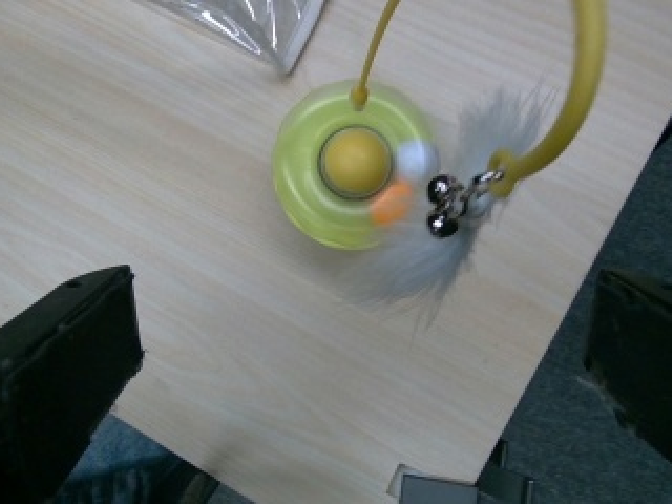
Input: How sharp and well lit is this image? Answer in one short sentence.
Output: The image is rather dim and a bit soft, with some blur around the feathers.
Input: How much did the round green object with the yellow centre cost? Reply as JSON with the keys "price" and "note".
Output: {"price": null, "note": "The price can't be told from the photo."}
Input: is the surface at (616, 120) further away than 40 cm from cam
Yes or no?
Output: No
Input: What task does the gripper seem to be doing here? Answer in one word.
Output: Grasping
